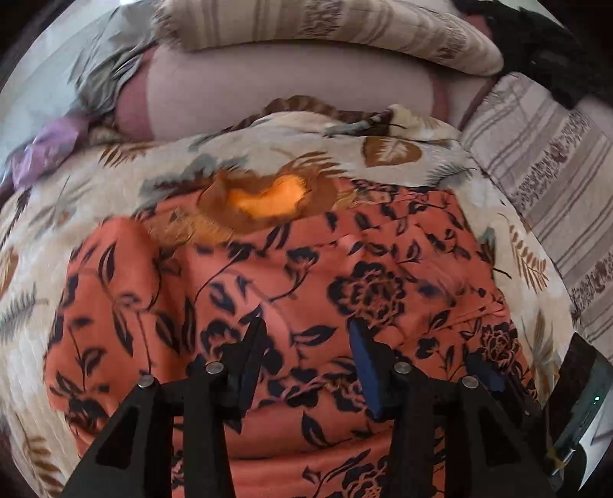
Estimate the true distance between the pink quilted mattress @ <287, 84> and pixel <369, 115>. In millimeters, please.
158 millimetres
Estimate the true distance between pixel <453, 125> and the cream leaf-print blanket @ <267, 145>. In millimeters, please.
498 millimetres
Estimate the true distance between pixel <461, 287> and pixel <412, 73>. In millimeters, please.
460 millimetres
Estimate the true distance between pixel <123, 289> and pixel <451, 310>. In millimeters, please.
295 millimetres
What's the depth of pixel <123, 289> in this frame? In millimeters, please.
150 millimetres
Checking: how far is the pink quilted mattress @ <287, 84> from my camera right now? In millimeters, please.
319 millimetres
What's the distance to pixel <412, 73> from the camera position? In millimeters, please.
344 millimetres
